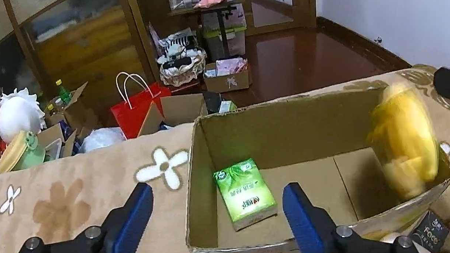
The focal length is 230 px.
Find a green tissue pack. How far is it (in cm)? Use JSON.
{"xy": [246, 195], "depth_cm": 23.9}
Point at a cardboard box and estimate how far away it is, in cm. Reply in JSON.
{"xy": [310, 141], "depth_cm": 26.5}
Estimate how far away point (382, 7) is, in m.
1.077
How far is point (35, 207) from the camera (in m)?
0.303
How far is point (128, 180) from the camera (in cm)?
33.2
